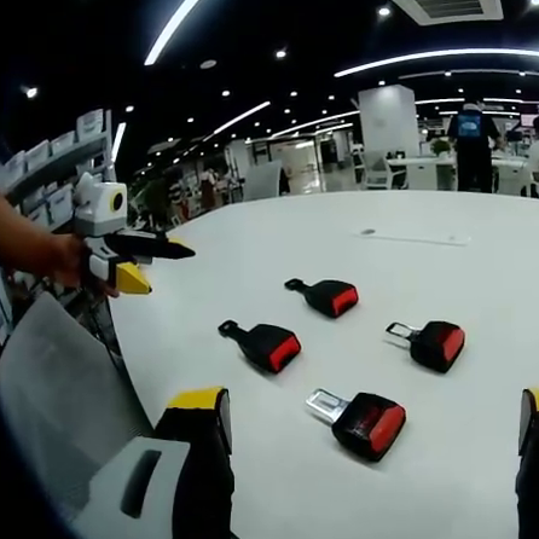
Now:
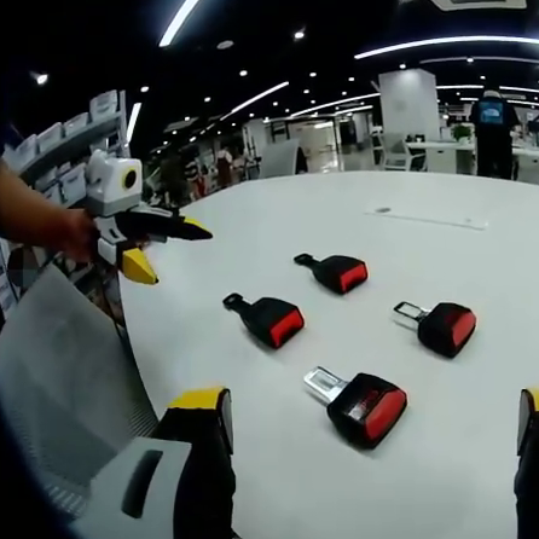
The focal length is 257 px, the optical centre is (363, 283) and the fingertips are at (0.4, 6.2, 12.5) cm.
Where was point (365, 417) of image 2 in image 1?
[369, 433]
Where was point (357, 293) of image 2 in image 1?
[349, 316]
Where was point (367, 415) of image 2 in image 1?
[371, 431]
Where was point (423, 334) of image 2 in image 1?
[416, 352]
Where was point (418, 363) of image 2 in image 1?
[413, 380]
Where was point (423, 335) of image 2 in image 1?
[416, 353]
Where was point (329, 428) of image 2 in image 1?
[334, 446]
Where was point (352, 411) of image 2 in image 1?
[355, 428]
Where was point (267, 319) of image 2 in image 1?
[266, 346]
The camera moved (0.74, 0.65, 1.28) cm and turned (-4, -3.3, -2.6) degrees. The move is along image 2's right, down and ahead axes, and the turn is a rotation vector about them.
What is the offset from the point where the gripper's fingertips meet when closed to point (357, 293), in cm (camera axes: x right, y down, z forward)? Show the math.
In image 1: (349, 316)
Lens distortion: small
Without the rotation = (349, 316) rotated by (4, 3.3, 2.6) degrees = (363, 298)
Parallax in x = 363 - 357 = 6 px, too small to triangulate
Estimated depth ≈ 34.4 cm
Right of the camera = (x - centre x) × depth / focal length = (357 - 363) × 34.4 / 257 = -0.8 cm
Down from the camera = (y - centre y) × depth / focal length = (293 - 283) × 34.4 / 257 = 1.3 cm
Offset = (right, down, depth) - fingertips = (-0.8, 1.3, 34.4) - (0.4, 6.2, 12.5) = (-1.2, -4.9, 21.9) cm
Is that point where the fingertips would close? no
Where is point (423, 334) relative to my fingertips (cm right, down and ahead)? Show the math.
In image 1: (416, 352)
Lens distortion: small
Without the rotation = (416, 352) rotated by (4, 3.3, 2.6) degrees = (428, 337)
Parallax in x = 428 - 423 = 5 px, too small to triangulate
Estimated depth ≈ 24.3 cm
Right of the camera ≈ 5.8 cm
Down from the camera ≈ 5.0 cm
Offset = (right, down, depth) - fingertips = (5.8, 5.0, 24.3) - (0.4, 6.2, 12.5) = (5.4, -1.2, 11.8) cm
Is that point where the fingertips would close? no
